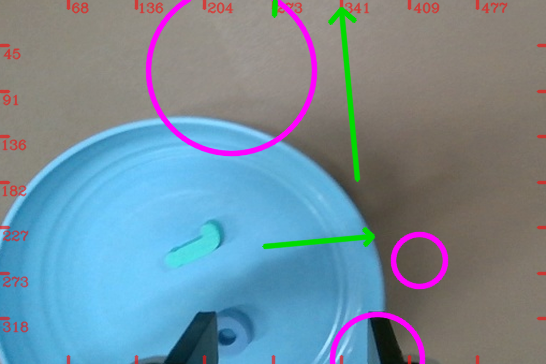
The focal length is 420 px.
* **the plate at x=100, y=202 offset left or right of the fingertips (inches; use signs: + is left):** 4.1
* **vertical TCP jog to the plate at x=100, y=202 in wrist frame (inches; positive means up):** 1.7
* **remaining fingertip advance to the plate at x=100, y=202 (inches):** 2.2
